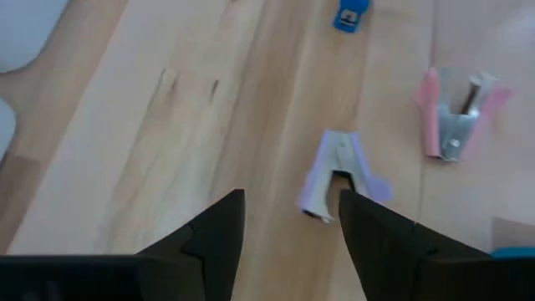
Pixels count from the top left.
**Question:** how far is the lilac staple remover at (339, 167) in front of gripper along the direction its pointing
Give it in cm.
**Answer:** 4.3

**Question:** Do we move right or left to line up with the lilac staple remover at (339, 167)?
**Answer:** right

